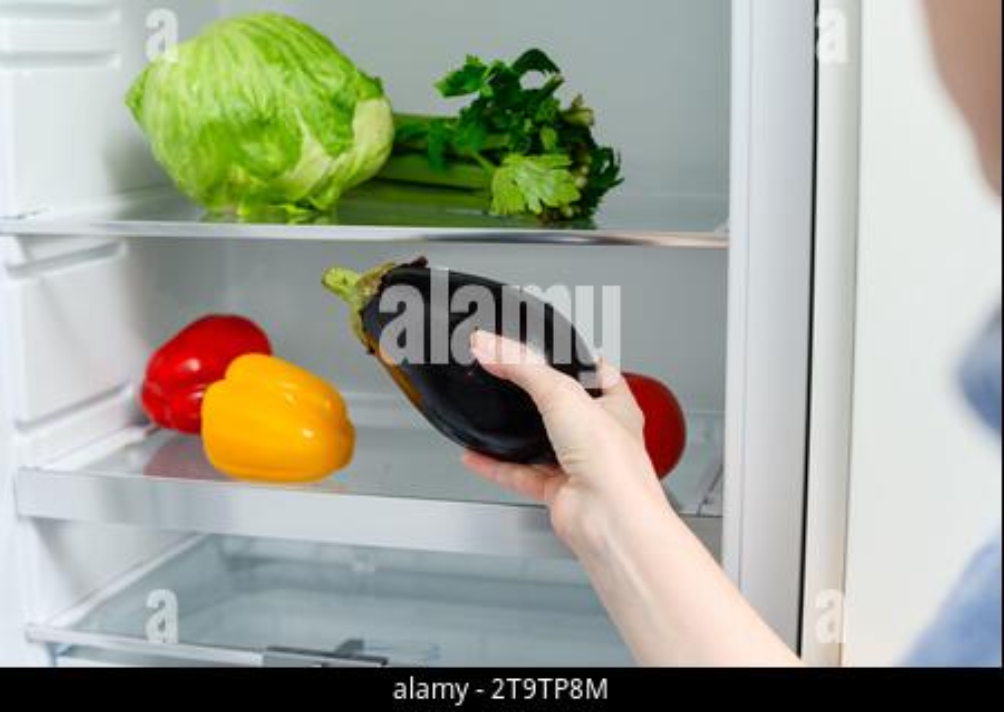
the red bell pepper at 197,369 longest dimension: 0.09 m
object width the eggplant: 0.09 m
the eggplant depth: 1.29 m
width of the yellow bell pepper at 275,422 in scene: 0.08 m
